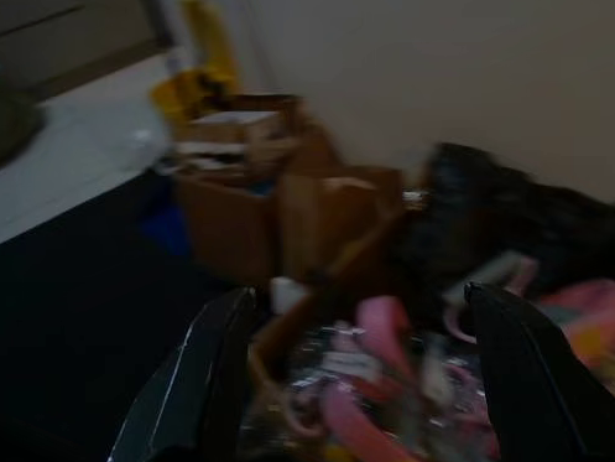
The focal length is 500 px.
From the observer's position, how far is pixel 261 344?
2.257ft

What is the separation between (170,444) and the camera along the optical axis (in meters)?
0.07

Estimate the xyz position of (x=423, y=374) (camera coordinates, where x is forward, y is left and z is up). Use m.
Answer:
(0.608, -0.141, -0.174)

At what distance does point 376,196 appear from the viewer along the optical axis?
38.02 inches

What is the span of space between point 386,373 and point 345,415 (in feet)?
0.25

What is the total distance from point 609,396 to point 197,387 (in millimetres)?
61

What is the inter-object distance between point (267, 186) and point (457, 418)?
61.2 centimetres

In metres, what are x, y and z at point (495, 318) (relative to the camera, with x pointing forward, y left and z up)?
(0.096, -0.036, -0.017)

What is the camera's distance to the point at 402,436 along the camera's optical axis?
0.54 meters

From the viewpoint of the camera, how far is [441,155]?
74.7 centimetres

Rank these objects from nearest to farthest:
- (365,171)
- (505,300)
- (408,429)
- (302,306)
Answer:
(505,300), (408,429), (302,306), (365,171)

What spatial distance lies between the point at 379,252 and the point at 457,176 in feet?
0.56

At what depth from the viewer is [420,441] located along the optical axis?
0.54m

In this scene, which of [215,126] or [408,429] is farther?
[215,126]

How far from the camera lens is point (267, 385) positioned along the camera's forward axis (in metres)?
0.62

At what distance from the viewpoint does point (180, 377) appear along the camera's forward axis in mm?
77

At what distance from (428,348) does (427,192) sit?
0.23 m

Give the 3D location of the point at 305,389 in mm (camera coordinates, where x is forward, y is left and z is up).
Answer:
(586, 3, -184)

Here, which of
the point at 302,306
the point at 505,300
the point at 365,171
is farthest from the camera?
the point at 365,171

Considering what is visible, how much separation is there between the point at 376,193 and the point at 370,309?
1.176 feet

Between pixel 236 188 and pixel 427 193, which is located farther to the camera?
pixel 236 188

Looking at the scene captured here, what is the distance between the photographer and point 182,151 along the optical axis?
1.11 metres

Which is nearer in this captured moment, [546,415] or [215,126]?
[546,415]
